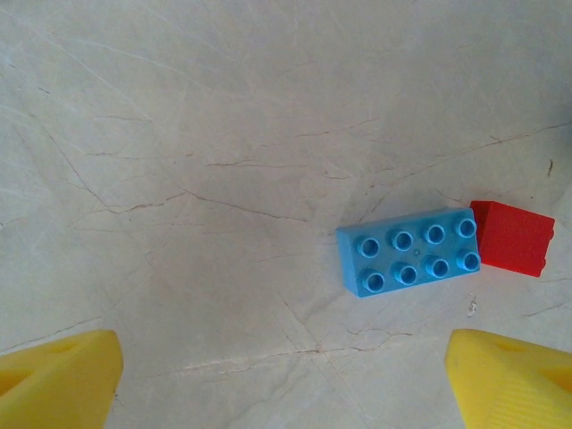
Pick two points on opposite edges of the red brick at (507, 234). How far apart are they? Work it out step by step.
Actual span ≈ 3.1 cm
Endpoints: (499, 267), (515, 207)
Apparent span = √((515 − 499)² + (267 − 207)²) = 62 px
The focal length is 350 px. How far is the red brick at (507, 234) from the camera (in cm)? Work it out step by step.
Depth = focal length × actual span / apparent span = 350 × 3.1 / 62 = 17.5 cm
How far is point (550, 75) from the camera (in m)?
0.190
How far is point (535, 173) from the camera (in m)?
0.192
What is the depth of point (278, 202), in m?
0.172
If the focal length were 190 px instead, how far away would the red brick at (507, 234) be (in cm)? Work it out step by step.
Depth = focal length × actual span / apparent span = 190 × 3.1 / 62 = 9.5 cm
